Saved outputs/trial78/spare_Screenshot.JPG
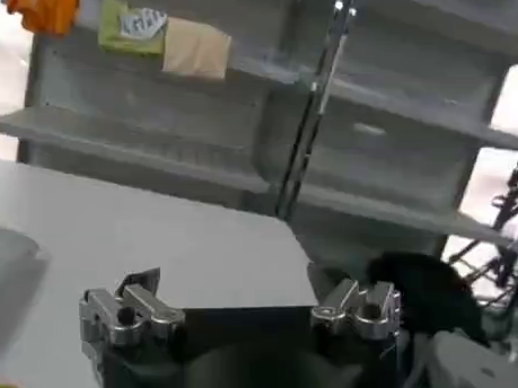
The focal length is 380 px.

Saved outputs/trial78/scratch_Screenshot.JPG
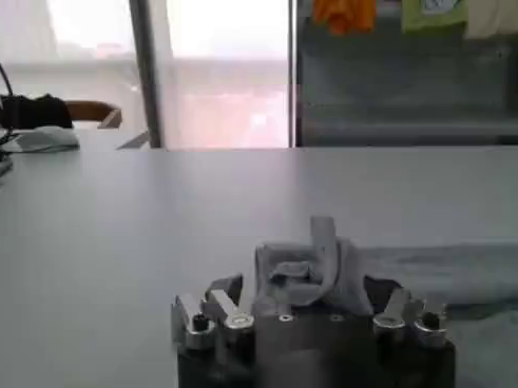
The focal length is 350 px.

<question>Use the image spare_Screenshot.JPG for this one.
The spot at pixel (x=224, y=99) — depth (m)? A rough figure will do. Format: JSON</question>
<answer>{"result_m": 1.52}</answer>
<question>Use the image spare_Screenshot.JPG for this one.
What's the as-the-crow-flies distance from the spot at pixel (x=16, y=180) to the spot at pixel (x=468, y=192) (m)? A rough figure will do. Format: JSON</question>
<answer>{"result_m": 1.87}</answer>
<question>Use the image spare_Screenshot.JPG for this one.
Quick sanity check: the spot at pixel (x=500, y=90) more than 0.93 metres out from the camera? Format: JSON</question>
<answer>{"result": true}</answer>
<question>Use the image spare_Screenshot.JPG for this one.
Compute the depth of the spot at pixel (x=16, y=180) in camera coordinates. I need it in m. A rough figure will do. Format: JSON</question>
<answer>{"result_m": 0.55}</answer>
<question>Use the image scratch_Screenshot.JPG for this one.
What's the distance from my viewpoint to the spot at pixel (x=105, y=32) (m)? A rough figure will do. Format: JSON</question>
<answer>{"result_m": 1.70}</answer>
